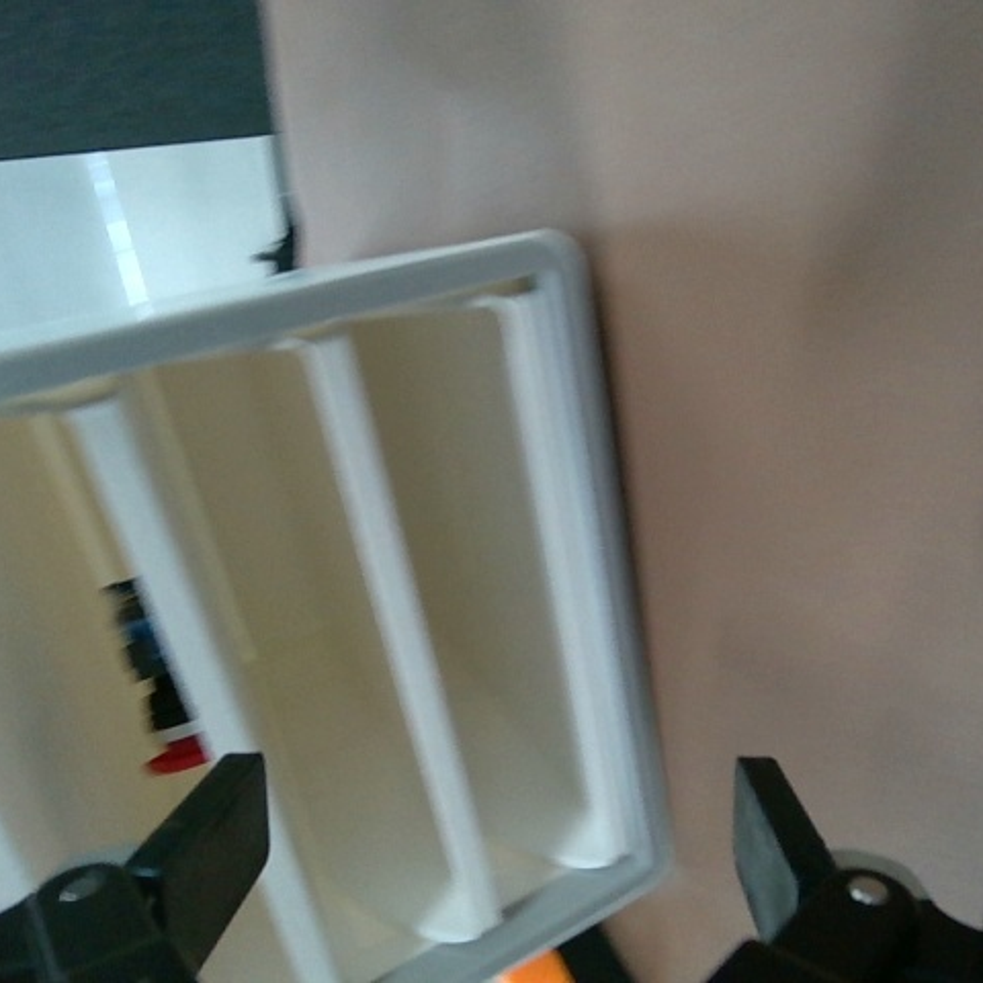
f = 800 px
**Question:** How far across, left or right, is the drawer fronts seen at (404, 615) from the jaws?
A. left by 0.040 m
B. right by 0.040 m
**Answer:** A. left by 0.040 m

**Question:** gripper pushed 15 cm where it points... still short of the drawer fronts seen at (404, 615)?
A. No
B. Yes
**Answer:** A. No

